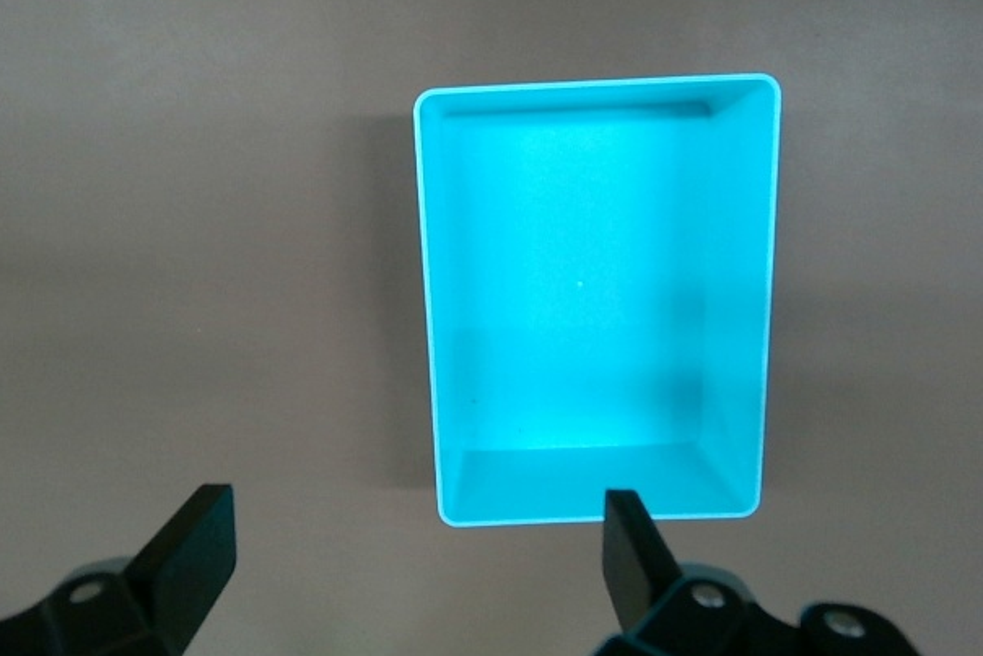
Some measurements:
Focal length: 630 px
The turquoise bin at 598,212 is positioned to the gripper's right.
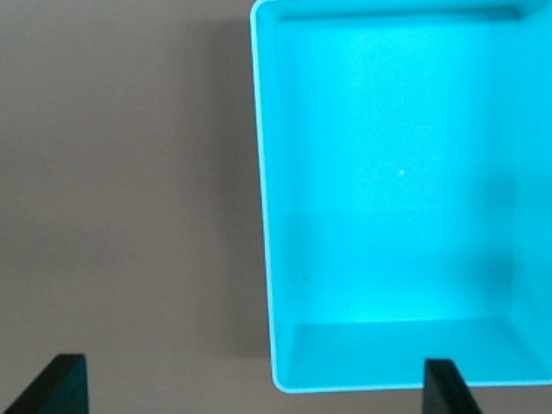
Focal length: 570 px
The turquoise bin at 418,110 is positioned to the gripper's right.
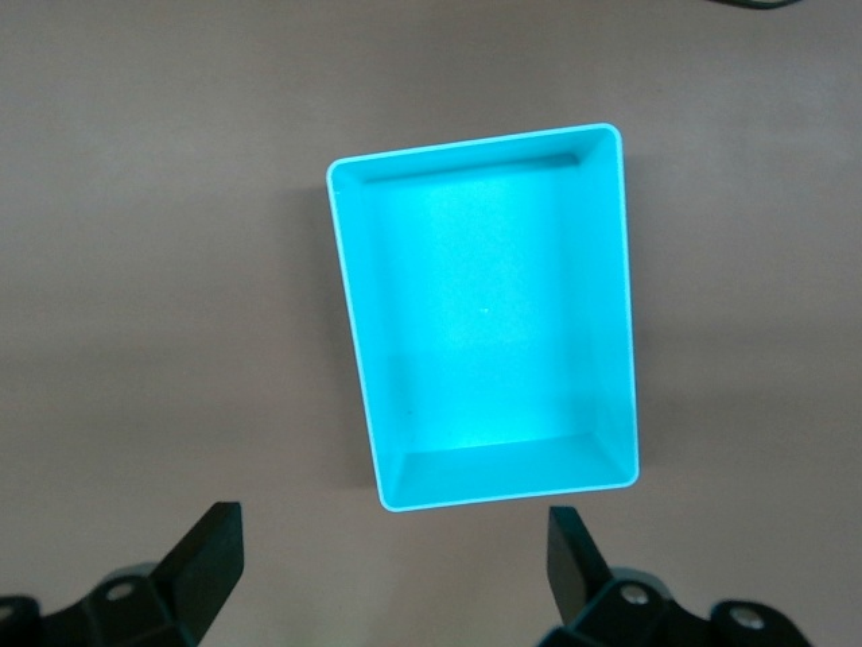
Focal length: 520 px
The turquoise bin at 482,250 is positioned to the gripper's right.
